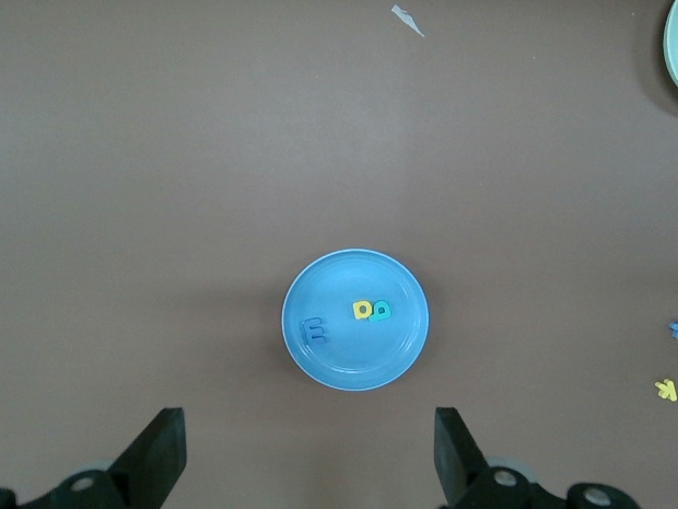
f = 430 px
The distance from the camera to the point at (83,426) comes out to 0.61 m.
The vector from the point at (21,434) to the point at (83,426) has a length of 0.09 m.
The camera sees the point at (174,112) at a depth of 0.55 m.
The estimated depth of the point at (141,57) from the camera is 0.54 m.
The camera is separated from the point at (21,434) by 0.60 m.
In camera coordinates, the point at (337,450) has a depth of 0.62 m.
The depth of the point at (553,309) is 0.60 m.
